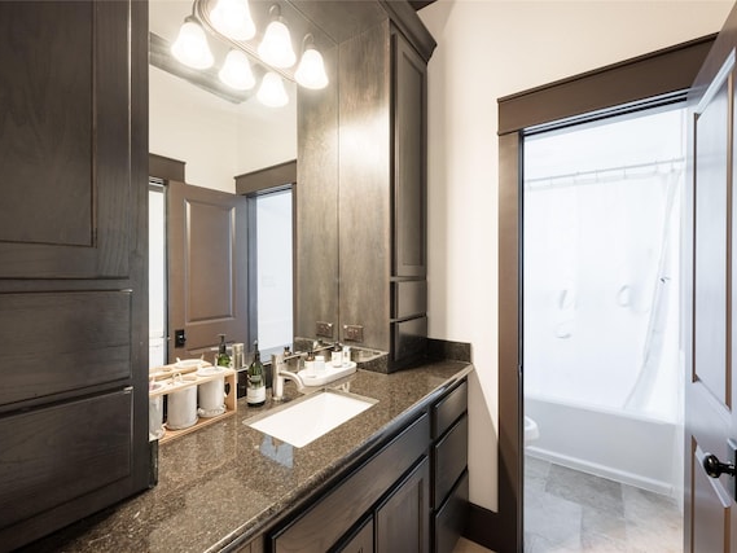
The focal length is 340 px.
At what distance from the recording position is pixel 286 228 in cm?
158

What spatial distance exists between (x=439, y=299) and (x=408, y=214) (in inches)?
20.0

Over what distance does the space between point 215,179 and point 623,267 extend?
2.76 metres

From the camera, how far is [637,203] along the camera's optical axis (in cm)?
250

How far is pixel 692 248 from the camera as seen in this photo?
1.18 m

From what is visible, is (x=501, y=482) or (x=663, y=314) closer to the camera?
(x=501, y=482)

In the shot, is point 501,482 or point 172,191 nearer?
point 172,191

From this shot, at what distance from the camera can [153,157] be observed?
105cm

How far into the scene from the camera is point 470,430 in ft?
5.98

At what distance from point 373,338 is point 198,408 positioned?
0.83 meters

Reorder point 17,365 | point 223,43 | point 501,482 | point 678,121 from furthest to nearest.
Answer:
1. point 678,121
2. point 501,482
3. point 223,43
4. point 17,365

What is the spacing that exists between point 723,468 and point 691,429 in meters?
0.46

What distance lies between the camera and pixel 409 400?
1.29m

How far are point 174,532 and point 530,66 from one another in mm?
2090

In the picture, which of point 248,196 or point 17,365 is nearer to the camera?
point 17,365

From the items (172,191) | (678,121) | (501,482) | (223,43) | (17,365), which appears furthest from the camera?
(678,121)

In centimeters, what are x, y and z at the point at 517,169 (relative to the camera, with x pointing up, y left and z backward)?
(51, -71, -164)

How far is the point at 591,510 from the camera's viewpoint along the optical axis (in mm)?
1978

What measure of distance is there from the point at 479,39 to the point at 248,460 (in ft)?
6.85

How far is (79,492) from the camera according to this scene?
2.09 ft

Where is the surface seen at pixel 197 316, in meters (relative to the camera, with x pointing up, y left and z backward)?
(-0.14, 0.60, -1.20)

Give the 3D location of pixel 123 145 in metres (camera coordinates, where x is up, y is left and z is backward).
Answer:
(0.27, 0.50, -0.70)

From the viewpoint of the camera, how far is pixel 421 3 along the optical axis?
1.91 m
